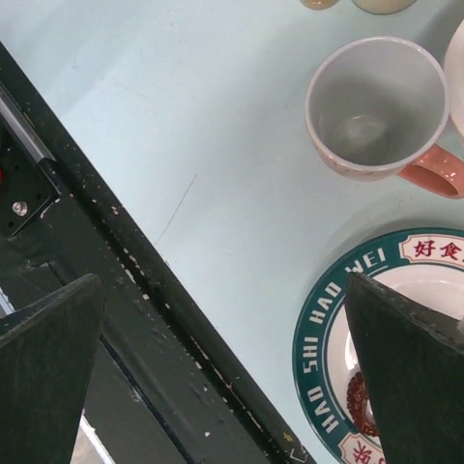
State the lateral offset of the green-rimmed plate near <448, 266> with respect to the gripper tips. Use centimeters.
Right by 16.8 centimeters
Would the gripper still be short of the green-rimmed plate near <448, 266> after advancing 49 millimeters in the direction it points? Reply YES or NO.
YES
